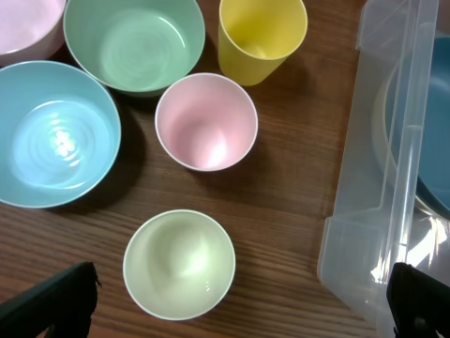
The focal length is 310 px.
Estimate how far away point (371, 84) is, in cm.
29.7
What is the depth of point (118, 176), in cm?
28.9
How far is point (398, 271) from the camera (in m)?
0.090
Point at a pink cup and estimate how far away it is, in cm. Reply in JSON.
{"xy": [204, 122], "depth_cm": 30.5}
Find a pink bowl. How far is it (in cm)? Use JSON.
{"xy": [0, 23], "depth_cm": 28.3}
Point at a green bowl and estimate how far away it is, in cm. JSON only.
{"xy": [134, 42], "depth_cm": 30.8}
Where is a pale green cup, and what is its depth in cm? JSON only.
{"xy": [178, 263], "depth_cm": 28.6}
